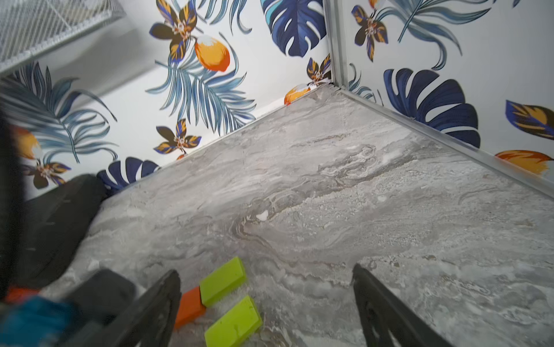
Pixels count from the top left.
What's the forward offset of the lime-green block at x=228, y=277 from the fingertips along the tool axis?

Approx. 10.8 cm.

What's the forward offset of the orange block at x=191, y=307 from the fingertips along the tool axis?

Approx. 8.4 cm.

How far across, left or right, is the lime-green block at x=228, y=277 from the jaws?

Left 5.5 cm.

From the wrist camera's point of view, how high or low is the orange block at x=191, y=307 relative to the gripper's aim?

Down 16.9 cm.

Which way, and how far, should the hand shift sideways to be centered on the orange block at x=191, y=307?

Left 9.9 cm.

